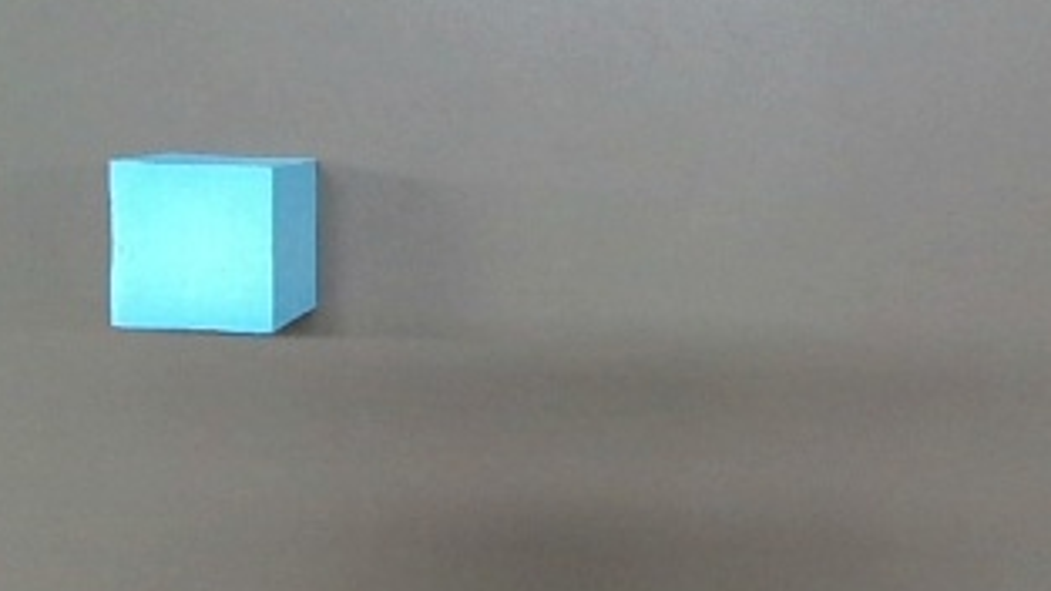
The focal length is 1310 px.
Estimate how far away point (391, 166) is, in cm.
52.3
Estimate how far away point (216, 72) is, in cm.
51.7
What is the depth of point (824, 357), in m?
0.533
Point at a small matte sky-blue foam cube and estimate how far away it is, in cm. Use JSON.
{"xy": [216, 230], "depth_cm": 47.1}
